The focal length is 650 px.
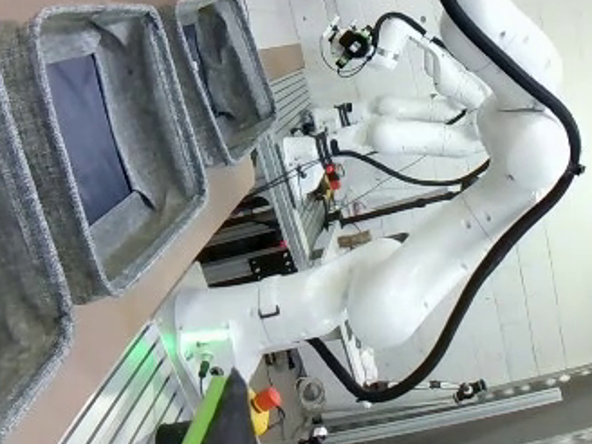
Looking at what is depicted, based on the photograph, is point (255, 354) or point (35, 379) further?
point (255, 354)

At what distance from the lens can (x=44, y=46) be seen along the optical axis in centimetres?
55.6

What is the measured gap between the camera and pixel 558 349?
12.501ft

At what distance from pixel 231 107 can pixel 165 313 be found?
344 millimetres

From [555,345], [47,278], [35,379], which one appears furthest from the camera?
[555,345]

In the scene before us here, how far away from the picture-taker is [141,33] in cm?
67.2

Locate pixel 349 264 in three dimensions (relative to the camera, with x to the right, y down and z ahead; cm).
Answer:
(8.2, 6.6, 101.2)

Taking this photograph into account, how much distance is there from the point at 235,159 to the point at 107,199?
249 millimetres

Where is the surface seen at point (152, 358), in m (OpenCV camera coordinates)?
(-0.219, 0.203, 0.961)

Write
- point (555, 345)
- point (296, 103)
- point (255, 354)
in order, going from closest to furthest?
point (255, 354)
point (296, 103)
point (555, 345)

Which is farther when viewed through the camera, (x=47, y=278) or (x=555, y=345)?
(x=555, y=345)

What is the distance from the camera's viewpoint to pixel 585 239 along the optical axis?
3592 millimetres

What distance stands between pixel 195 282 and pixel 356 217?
1.652 metres

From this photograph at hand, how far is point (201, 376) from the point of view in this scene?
1.041m

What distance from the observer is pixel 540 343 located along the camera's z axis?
150.09 inches

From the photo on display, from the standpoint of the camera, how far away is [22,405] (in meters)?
0.330

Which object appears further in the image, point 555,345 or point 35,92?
point 555,345

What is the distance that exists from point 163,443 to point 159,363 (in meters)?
0.126

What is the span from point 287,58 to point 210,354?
1.931 meters

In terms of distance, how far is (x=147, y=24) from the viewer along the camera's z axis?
66.6cm

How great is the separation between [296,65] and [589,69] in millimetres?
1691

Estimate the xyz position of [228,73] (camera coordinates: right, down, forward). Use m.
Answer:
(-0.110, -0.234, 1.018)

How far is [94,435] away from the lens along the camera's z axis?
2.509 feet
